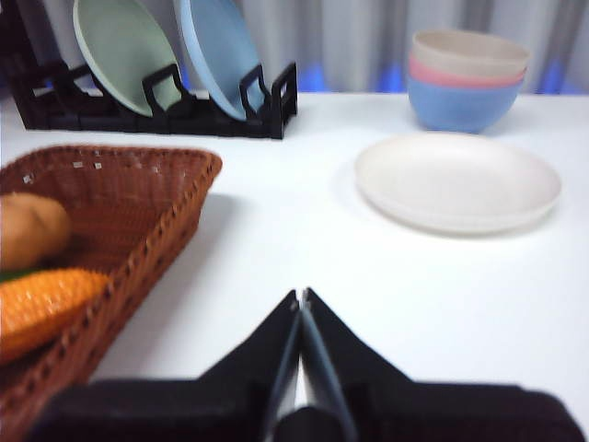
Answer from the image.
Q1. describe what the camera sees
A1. A white table with a brown basket of food on the left, a rack of plates and some stacked bowls at the back, a white plate on the right, and dark gripper fingers at the bottom.

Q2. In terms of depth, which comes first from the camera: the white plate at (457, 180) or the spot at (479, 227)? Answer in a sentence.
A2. In this photo, of the white plate at (457, 180) and the spot at (479, 227), the one closer to the camera is the spot at (479, 227).

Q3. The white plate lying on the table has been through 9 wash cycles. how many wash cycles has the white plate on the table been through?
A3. 9 wash cycles

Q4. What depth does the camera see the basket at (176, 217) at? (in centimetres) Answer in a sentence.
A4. In camera coordinates, the basket at (176, 217) has a depth of 30.9 centimeters.

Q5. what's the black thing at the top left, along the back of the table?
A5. It's a black rack with plates standing upright in it.

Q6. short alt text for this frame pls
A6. Gripper facing tableware and a food basket

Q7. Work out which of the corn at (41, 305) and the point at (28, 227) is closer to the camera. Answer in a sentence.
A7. In this photo, of the corn at (41, 305) and the point at (28, 227), the one closer to the camera is the corn.

